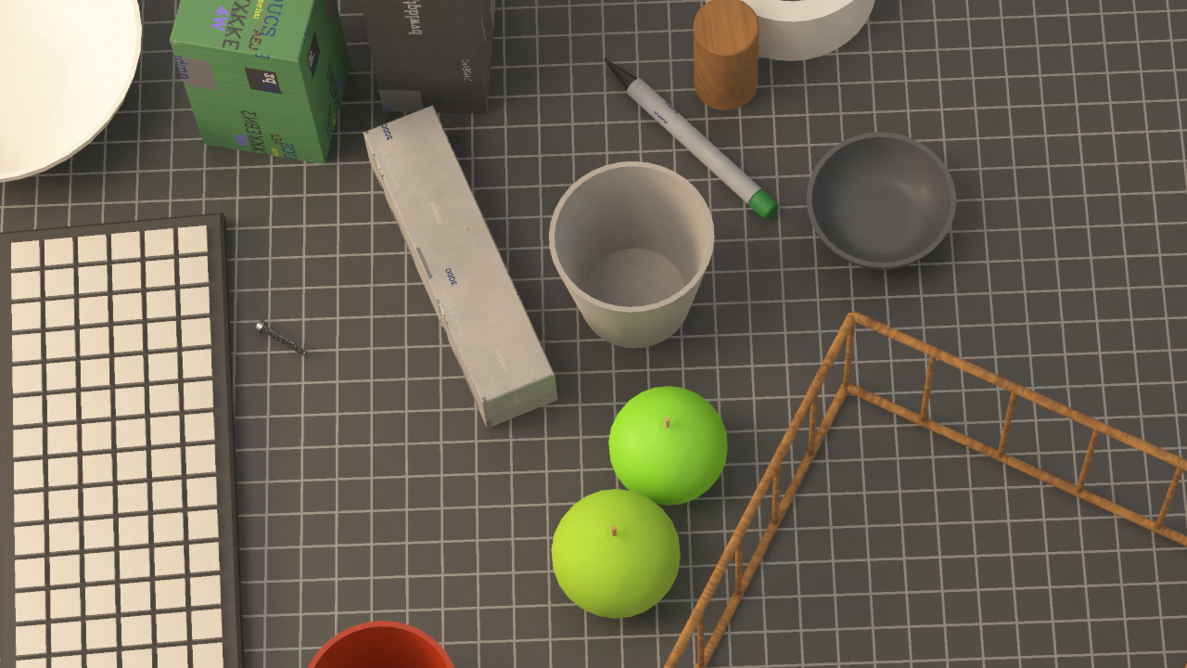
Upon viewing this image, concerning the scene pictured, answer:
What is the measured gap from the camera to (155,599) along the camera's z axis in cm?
174.7

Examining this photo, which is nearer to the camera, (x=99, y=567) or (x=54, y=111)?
(x=99, y=567)

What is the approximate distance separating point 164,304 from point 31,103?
160mm

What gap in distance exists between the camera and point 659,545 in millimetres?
1704

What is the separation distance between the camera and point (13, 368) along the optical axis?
179.9 centimetres

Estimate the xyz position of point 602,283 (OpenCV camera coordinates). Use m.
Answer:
(0.005, -0.028, 1.820)

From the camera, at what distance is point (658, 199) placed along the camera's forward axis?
1782 millimetres

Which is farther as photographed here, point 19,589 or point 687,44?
point 687,44

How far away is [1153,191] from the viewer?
1834 mm

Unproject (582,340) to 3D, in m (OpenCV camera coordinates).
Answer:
(-0.006, 0.004, 1.811)

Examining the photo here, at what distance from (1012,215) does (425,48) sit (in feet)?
1.133

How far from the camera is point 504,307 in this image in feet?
5.835

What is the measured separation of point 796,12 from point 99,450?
46.2cm

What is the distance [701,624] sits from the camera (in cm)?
166.0

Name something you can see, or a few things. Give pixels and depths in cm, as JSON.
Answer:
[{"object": "marker", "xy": [696, 143], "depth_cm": 184.3}, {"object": "bolt", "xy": [278, 337], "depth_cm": 181.3}]

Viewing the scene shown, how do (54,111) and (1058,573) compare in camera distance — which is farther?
(54,111)

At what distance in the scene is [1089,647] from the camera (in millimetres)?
1732

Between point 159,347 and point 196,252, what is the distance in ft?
0.199
